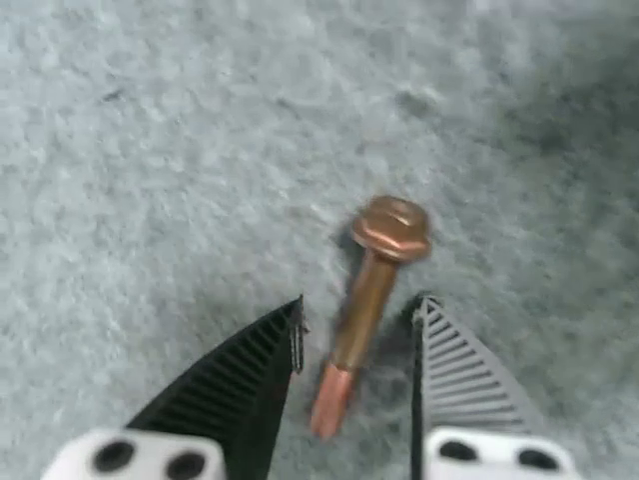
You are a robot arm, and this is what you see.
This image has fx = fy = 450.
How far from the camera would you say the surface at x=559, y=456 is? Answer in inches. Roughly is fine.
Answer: 3 in.
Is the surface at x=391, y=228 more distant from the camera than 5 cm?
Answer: Yes.
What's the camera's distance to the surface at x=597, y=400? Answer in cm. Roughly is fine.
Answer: 11 cm.
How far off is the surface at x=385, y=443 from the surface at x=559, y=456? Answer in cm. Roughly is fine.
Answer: 7 cm.
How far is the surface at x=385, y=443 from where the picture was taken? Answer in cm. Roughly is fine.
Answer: 13 cm.
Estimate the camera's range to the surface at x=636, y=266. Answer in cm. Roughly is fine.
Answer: 10 cm.
